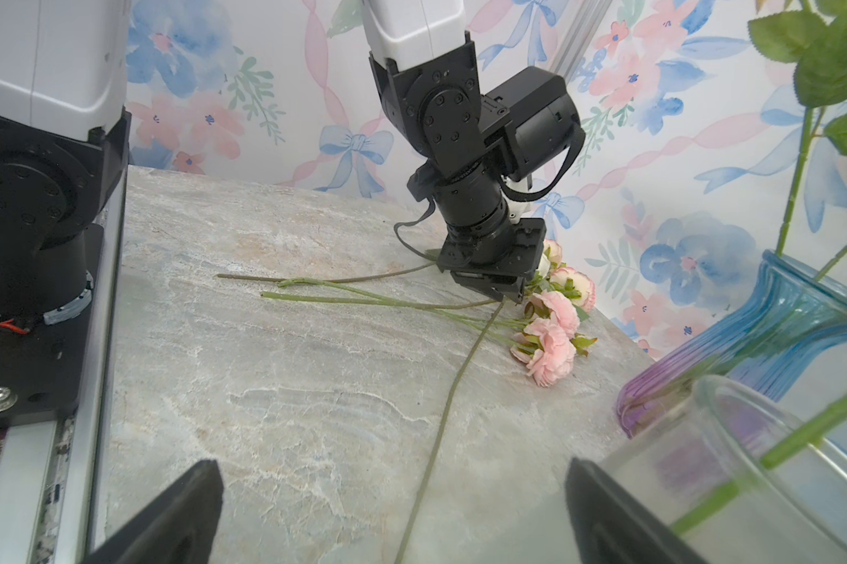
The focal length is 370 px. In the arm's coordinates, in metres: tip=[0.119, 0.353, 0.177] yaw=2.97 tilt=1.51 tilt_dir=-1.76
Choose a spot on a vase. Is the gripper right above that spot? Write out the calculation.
Vase: pixel (796, 317)
Spot straight below the gripper: below the picture
Gap right in the picture ~ 0.364 m
Gap up in the picture ~ 0.196 m
Picture right, in the arm's axes = (cos(yaw), sin(yaw)) = (cos(2.97), sin(2.97)) = (-0.985, 0.171)
Picture up, in the arm's axes = (-sin(yaw), cos(yaw)) = (-0.171, -0.985)
Move = gap right * picture right + gap up * picture up = 0.364 * (-0.985, 0.171) + 0.196 * (-0.171, -0.985) = (-0.392, -0.131) m
Goal = tip + move = (0.119, 0.353) + (-0.392, -0.131) = (-0.273, 0.222) m
Length of the move = sqrt((-0.392)**2 + (-0.131)**2) = 0.413 m
Lined up (within 0.02 m)? 0.413 >= 0.02, so no
